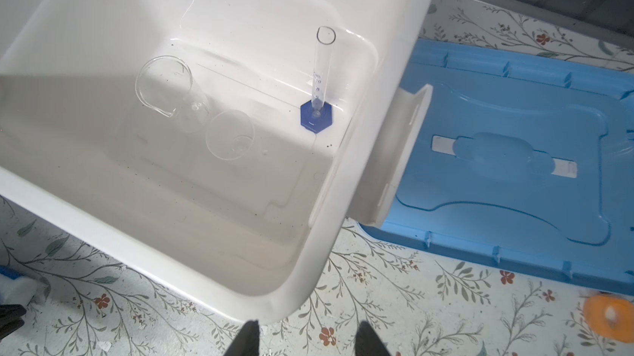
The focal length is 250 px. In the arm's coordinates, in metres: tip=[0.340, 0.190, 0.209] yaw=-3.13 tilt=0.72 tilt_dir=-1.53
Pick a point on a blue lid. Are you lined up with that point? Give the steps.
Blue lid: pixel (535, 189)
Where the gripper would land if lowered vertically: (310, 284)
Error right in the picture ≈ 0.261 m
Error up in the picture ≈ 0.098 m
Picture right, in the arm's axes = (cos(yaw), sin(yaw)) = (cos(-3.13), sin(-3.13)) = (-1.000, -0.012)
Picture up, in the arm's axes = (-sin(yaw), cos(yaw)) = (0.012, -1.000)
Move = error right × picture right + error up × picture up = 0.261 × (-1.000, -0.012) + 0.098 × (0.012, -1.000) = (-0.260, -0.101) m
Target = tip + move = (0.340, 0.190) + (-0.260, -0.101) = (0.080, 0.089) m
Distance to move = √((-0.260)² + (-0.101)²) = 0.279 m
Lined up (within 0.02 m)? 0.279 ≥ 0.02, so no
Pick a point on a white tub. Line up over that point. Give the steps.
White tub: pixel (54, 52)
Where the gripper would land if lowered vertically: (310, 284)
Error right in the picture ≈ -0.245 m
Error up in the picture ≈ 0.210 m
Picture right, in the arm's axes = (cos(yaw), sin(yaw)) = (cos(-3.13), sin(-3.13)) = (-1.000, -0.012)
Picture up, in the arm's axes = (-sin(yaw), cos(yaw)) = (0.012, -1.000)
Move = error right × picture right + error up × picture up = -0.245 × (-1.000, -0.012) + 0.210 × (0.012, -1.000) = (0.248, -0.207) m
Target = tip + move = (0.340, 0.190) + (0.248, -0.207) = (0.588, -0.017) m
Distance to move = √(0.248² + (-0.207)²) = 0.323 m
Lined up before moving (within 0.02 m)? 0.323 ≥ 0.02, so no
